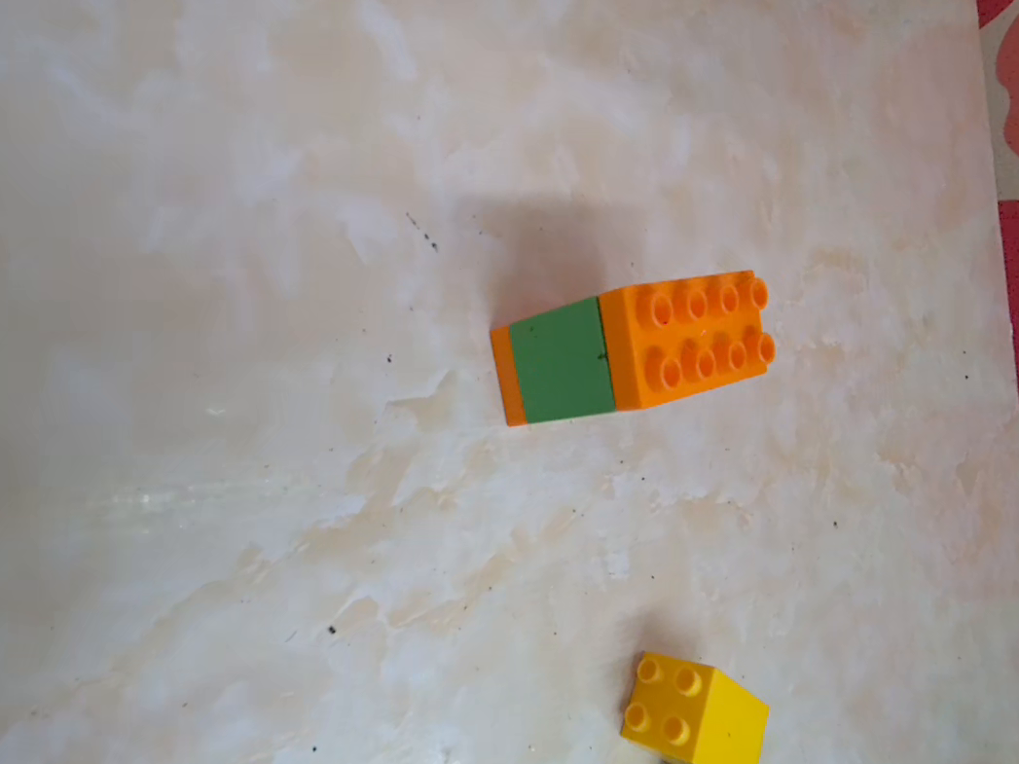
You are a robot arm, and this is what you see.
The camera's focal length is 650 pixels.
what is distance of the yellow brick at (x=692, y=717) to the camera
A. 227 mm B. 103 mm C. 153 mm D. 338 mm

A

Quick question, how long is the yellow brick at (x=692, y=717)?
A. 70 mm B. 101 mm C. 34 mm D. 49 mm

D

